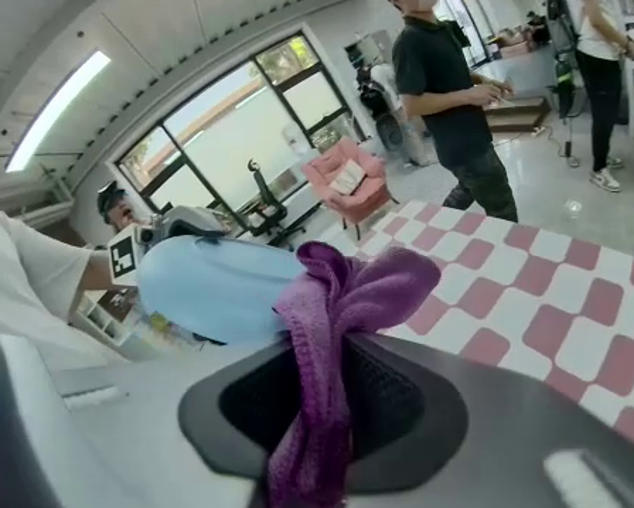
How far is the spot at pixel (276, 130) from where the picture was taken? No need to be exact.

10 feet

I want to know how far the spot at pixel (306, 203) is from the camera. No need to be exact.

10 feet

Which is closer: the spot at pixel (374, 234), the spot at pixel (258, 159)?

The spot at pixel (374, 234)

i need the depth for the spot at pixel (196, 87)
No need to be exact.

8 feet

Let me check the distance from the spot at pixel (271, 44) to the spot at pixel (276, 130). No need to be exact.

5 feet

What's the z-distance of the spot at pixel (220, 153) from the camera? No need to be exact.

10 feet

